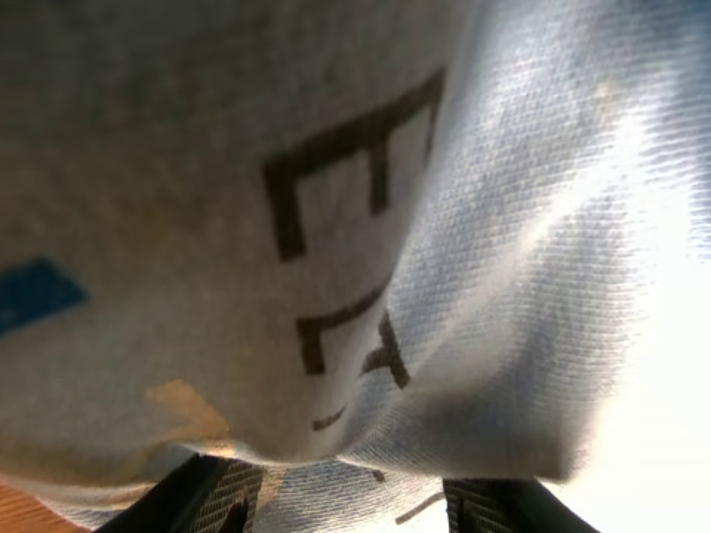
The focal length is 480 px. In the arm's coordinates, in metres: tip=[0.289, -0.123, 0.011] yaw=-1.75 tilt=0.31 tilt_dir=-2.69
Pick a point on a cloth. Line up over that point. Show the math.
Cloth: pixel (375, 245)
Where the gripper would land: (350, 438)
Error right in the picture ~ 0.004 m
Error up in the picture ~ 0.045 m
Picture right, in the arm's axes = (cos(yaw), sin(yaw)) = (cos(-1.75), sin(-1.75)) = (-0.178, -0.984)
Picture up, in the arm's axes = (-sin(yaw), cos(yaw)) = (0.984, -0.178)
Move = error right * picture right + error up * picture up = 0.004 * (-0.178, -0.984) + 0.045 * (0.984, -0.178) = (0.044, -0.012) m
Target = tip + move = (0.289, -0.123) + (0.044, -0.012) = (0.333, -0.135) m
Length of the move = sqrt(0.044**2 + (-0.012)**2) = 0.046 m
Already lined up (within 0.02 m)? 0.046 >= 0.02, so no
